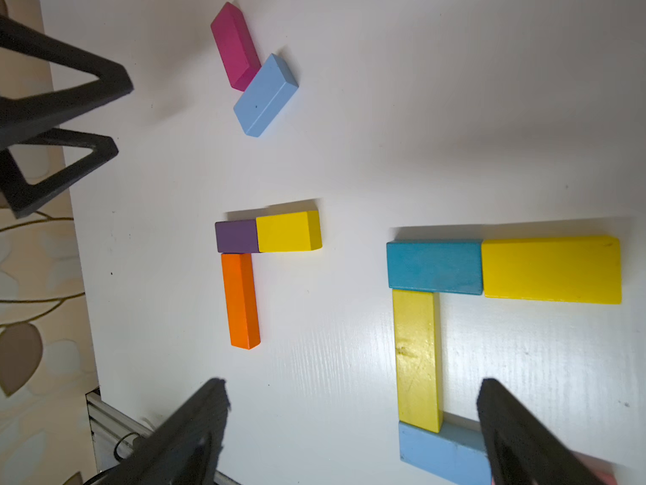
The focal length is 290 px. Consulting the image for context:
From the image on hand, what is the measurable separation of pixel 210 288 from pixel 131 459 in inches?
10.50

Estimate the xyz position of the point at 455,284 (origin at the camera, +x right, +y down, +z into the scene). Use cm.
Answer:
(8.0, 2.3, 16.6)

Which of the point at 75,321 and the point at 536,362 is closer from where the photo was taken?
the point at 536,362

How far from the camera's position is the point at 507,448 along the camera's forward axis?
8.0cm

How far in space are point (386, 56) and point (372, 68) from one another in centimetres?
1.2

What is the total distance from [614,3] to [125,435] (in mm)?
724

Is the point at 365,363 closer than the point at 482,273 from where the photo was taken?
No

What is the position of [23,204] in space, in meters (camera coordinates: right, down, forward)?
(-0.224, -0.027, 0.236)

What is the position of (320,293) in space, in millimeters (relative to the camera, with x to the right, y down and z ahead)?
(-1, 40, 241)

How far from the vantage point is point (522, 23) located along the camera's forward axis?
144 mm

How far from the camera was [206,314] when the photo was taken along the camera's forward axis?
0.334 m

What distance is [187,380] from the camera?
37.2cm

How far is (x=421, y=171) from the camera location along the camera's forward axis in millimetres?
183

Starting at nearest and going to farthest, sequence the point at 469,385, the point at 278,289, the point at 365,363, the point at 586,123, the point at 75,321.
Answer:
1. the point at 586,123
2. the point at 469,385
3. the point at 365,363
4. the point at 278,289
5. the point at 75,321

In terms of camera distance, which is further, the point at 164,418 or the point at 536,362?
the point at 164,418

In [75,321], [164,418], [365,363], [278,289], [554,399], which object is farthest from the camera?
[75,321]

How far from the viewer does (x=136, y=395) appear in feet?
1.535

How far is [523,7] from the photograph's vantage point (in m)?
0.143

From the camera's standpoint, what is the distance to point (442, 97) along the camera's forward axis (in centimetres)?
17.1

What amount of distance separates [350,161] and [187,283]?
9.71 inches

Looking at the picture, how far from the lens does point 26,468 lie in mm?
562

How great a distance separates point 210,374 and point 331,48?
0.334m

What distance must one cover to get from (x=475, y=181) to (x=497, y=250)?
4.2 cm
